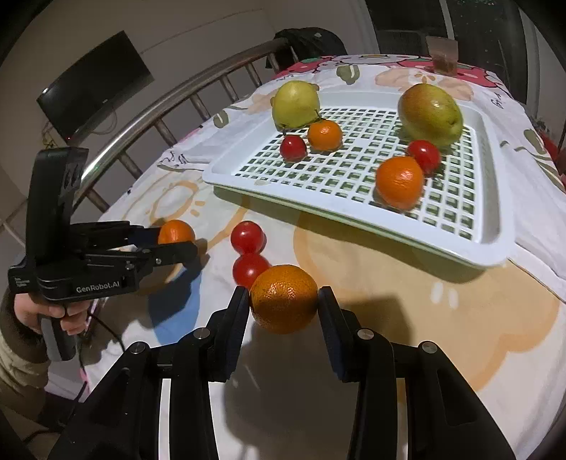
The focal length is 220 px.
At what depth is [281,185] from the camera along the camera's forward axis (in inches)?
6.82

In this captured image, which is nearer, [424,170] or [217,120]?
[424,170]

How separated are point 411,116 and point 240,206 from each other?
0.205 metres

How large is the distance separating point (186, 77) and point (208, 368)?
1.893m

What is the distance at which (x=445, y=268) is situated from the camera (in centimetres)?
12.4

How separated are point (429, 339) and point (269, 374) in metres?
0.107

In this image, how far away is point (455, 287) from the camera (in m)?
0.114

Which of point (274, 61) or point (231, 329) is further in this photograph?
point (274, 61)

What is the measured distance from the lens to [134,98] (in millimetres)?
1074

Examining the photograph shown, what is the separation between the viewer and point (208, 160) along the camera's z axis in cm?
32.7

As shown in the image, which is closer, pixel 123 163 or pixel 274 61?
pixel 123 163

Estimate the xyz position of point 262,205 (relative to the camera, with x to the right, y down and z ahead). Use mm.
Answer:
(-22, -26, 231)

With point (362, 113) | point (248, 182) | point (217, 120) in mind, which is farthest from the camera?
point (217, 120)

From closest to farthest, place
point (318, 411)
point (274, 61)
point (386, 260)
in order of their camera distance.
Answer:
1. point (318, 411)
2. point (386, 260)
3. point (274, 61)

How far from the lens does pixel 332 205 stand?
0.142 meters

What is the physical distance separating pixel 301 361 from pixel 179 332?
0.112 metres

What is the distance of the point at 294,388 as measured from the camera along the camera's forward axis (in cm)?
11.3

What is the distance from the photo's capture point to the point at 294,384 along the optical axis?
11.5cm

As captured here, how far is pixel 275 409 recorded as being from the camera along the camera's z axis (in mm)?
106

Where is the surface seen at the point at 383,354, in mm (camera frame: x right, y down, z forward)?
(34, 42, 60)

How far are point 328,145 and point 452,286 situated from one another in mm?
179

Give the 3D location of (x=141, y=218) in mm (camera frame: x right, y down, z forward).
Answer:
(-234, -21, 309)

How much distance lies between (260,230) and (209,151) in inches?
9.42
